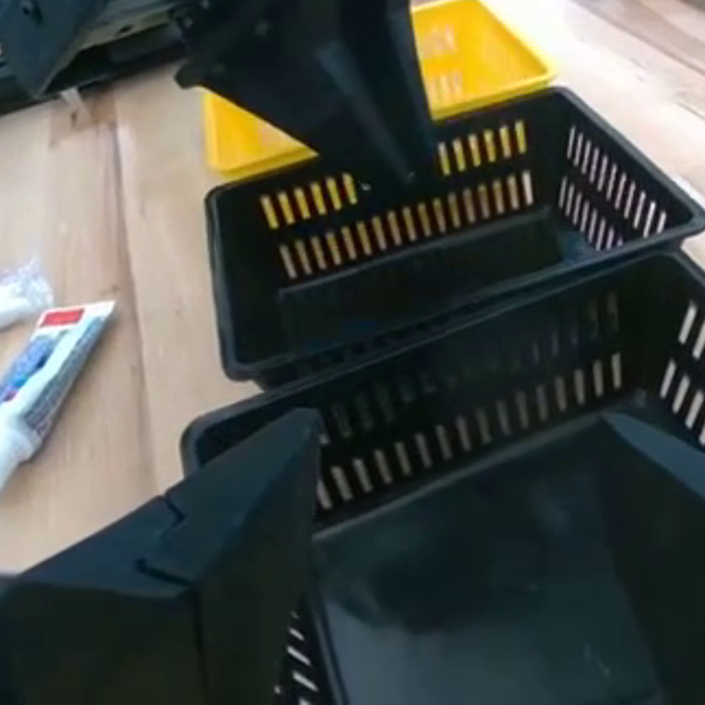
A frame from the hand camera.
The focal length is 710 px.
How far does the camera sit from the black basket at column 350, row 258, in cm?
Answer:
31.1cm
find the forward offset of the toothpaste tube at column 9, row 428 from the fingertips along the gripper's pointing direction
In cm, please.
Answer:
13.3cm
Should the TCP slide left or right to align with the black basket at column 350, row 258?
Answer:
left
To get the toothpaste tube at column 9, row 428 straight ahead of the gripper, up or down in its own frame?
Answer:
down
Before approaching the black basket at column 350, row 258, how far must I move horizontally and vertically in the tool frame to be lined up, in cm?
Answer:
left 3.5cm / down 3.0cm
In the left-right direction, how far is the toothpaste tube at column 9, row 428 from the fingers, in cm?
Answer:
left 15.6cm
